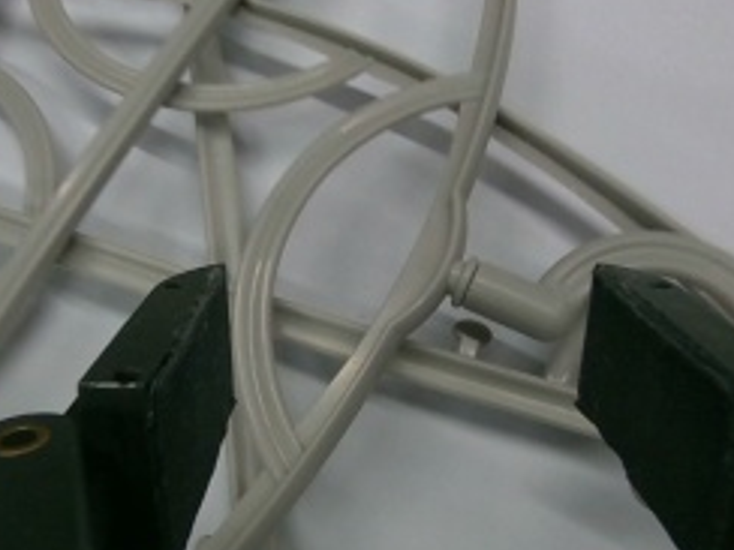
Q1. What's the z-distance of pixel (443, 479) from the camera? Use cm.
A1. 17.0

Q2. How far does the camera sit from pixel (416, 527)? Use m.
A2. 0.166

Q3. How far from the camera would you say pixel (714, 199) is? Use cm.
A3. 20.0

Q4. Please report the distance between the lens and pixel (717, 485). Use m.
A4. 0.072

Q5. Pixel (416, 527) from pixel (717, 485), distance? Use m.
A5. 0.105

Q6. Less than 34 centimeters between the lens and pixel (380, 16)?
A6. yes

